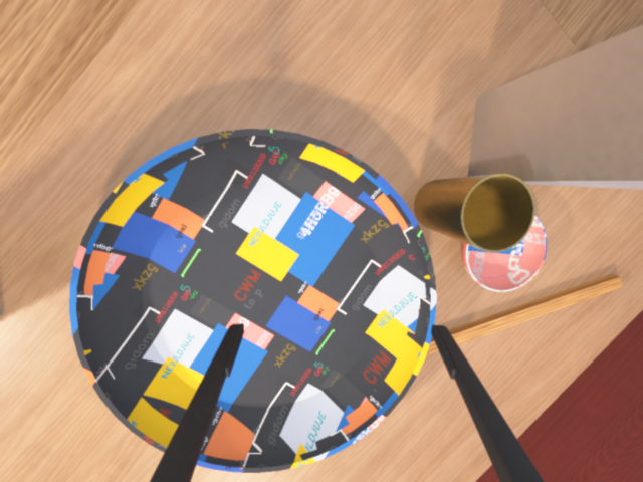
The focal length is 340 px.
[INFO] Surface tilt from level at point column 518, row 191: 88°
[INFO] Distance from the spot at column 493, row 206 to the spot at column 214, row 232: 178 mm
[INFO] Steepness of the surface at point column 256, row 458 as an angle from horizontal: 54°
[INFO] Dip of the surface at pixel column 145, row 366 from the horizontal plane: 40°
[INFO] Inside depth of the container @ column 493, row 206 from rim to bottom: 63 mm
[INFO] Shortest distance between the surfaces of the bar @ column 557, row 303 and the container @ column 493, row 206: 78 mm
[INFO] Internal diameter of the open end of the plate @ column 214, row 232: 217 mm
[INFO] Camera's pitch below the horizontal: 78°
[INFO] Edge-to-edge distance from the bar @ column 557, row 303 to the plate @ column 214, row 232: 21 mm
